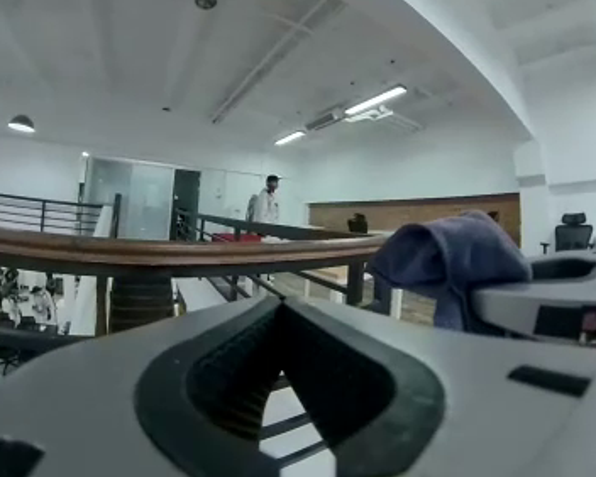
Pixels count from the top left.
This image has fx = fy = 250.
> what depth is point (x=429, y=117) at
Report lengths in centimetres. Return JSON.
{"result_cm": 418.6}
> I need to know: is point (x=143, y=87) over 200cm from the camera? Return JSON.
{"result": true}
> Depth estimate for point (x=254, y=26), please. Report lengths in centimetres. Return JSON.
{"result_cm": 259.5}
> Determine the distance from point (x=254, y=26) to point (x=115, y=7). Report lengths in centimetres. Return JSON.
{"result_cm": 197.2}
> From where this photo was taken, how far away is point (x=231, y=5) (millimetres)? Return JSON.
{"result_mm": 2193}
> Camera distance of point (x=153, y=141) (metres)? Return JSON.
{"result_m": 5.299}
